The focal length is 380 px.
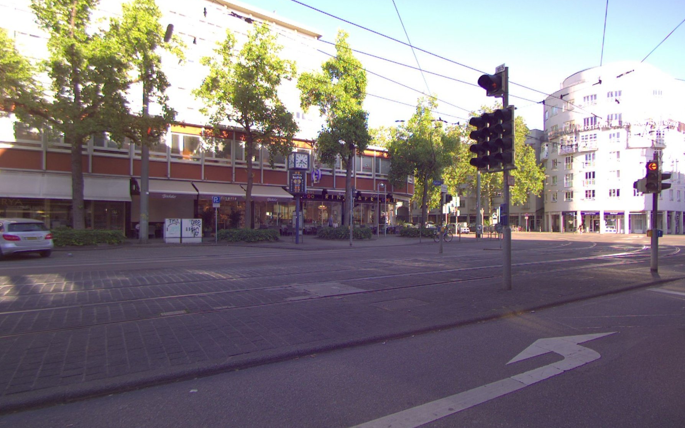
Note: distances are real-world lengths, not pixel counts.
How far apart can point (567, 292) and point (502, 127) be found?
319cm

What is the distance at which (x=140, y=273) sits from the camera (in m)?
9.15

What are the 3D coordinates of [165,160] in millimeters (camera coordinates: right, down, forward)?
(-12142, -3509, 25802)

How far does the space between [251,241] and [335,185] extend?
12.9 metres

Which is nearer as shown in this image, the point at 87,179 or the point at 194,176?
the point at 87,179

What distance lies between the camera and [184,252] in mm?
17105

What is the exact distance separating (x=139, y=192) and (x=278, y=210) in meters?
16.2

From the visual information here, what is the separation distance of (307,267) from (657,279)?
28.8 ft

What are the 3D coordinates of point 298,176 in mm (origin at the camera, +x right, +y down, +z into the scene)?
(-2706, -2199, 22852)

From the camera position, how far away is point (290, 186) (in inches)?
900

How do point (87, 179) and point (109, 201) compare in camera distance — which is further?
point (109, 201)

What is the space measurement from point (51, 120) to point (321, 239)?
16100mm

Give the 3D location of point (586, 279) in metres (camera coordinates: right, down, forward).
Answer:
(5.59, 1.43, 8.68)

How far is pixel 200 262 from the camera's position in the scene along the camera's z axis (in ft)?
38.2

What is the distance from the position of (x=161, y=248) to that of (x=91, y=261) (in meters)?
6.03

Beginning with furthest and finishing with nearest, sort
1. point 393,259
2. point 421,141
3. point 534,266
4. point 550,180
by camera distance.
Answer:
point 550,180 > point 421,141 > point 393,259 > point 534,266

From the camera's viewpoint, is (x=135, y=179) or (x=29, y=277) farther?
(x=135, y=179)

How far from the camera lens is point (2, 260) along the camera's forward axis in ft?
44.9

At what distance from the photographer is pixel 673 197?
2360 inches

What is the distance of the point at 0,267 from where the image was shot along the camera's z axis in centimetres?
1122

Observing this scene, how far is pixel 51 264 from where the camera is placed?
11767 mm

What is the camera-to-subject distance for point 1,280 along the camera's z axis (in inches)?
317

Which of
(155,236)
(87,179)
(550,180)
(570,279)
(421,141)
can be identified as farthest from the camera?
(550,180)
